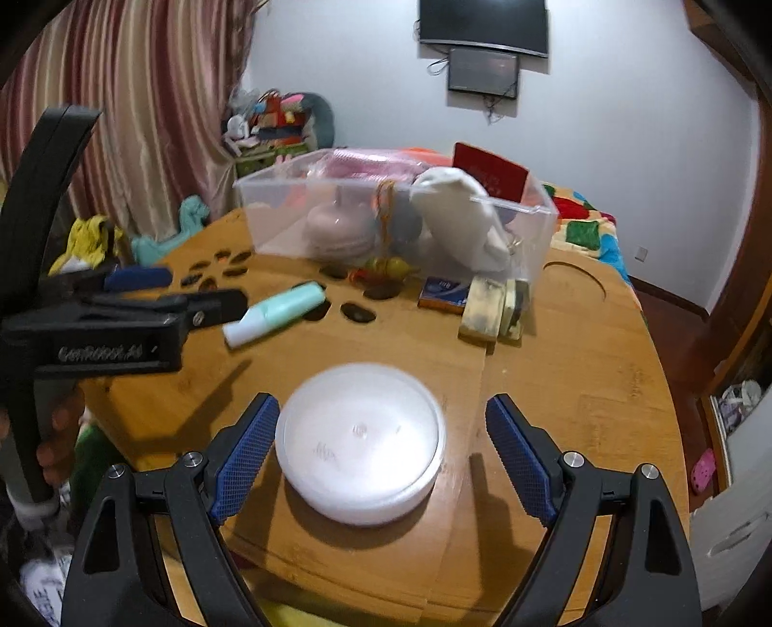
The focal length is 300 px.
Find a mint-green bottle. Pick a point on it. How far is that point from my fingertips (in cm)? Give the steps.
Where the fingertips would meet: at (382, 402), depth: about 12.9 cm
Mint-green bottle: at (275, 313), depth: about 17.9 cm
Ahead = object depth - fingertip depth = 17.9 - 12.9 = 5.0 cm
Right of the fingertips: about -6.7 cm
Down from the fingertips: about -4.1 cm
Total distance = sqrt(ahead^2 + right^2 + down^2) = sqrt(5.0^2 + (-6.7)^2 + (-4.1)^2) = 9.3 cm
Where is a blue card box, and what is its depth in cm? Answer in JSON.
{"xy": [444, 292], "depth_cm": 20.1}
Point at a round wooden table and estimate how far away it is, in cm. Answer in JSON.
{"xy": [579, 366], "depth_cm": 16.1}
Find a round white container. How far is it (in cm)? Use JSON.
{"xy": [359, 441], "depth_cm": 9.7}
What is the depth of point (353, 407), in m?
0.106
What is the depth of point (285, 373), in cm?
16.0
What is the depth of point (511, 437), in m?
0.086
